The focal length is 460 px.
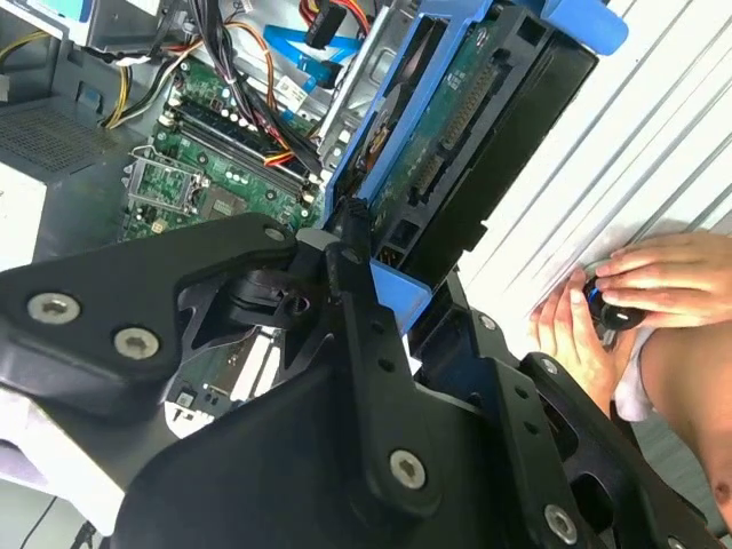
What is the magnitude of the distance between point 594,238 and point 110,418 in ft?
1.657

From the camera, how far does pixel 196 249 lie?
0.090 m

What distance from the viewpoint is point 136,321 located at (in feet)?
0.226

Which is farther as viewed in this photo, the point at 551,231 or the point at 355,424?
the point at 551,231

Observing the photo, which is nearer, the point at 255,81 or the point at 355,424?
the point at 355,424

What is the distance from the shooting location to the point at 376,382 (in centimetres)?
7.6

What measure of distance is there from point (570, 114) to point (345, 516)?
1.474ft

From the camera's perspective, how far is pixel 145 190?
0.466 metres

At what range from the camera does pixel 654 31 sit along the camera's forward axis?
0.385 meters

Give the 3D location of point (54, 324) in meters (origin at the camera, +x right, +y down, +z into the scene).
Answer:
(-0.043, 0.007, 0.062)

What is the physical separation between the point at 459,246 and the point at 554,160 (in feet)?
1.221

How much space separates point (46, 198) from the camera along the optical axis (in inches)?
12.96

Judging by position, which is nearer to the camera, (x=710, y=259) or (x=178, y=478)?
(x=178, y=478)

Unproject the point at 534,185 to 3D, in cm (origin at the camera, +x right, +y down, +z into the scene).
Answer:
(17.2, -8.7, 45.6)

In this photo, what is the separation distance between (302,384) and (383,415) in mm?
16

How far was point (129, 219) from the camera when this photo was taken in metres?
0.487

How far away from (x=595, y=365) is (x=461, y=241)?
0.418 metres

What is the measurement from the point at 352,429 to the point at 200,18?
13.22 inches

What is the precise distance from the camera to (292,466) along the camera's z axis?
64mm

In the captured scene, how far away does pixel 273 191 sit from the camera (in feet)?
1.506

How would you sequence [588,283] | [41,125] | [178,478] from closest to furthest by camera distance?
[178,478] < [41,125] < [588,283]

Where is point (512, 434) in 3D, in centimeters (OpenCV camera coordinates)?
(2.6, 2.8, 7.9)

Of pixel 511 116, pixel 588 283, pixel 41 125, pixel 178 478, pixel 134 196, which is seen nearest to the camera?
pixel 178 478
